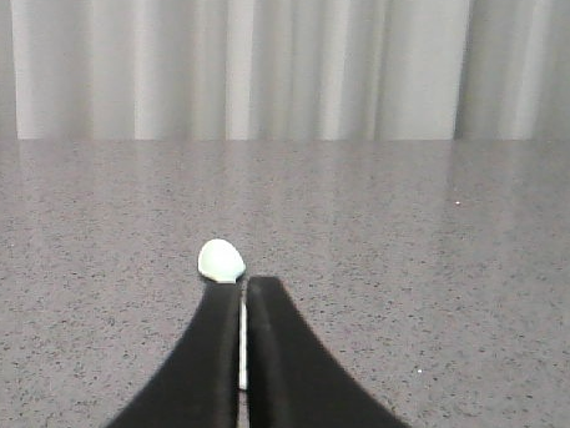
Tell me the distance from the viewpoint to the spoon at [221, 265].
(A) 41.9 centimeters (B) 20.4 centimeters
A
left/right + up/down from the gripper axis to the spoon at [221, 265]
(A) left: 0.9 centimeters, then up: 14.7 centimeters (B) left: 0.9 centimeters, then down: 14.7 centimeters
B
